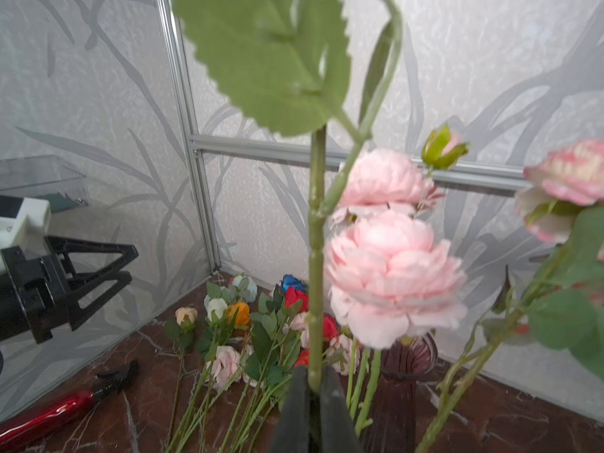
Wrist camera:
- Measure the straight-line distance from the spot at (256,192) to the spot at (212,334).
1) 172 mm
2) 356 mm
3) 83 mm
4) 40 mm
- 2)
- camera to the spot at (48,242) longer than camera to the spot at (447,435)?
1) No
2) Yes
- 1)
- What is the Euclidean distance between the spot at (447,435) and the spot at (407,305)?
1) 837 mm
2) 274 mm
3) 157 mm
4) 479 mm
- 4)
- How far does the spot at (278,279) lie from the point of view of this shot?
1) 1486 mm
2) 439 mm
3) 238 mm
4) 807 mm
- 4)
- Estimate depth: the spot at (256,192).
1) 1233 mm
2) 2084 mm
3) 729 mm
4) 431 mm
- 3)
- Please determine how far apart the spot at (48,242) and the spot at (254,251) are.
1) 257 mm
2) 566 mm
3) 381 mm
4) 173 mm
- 2)
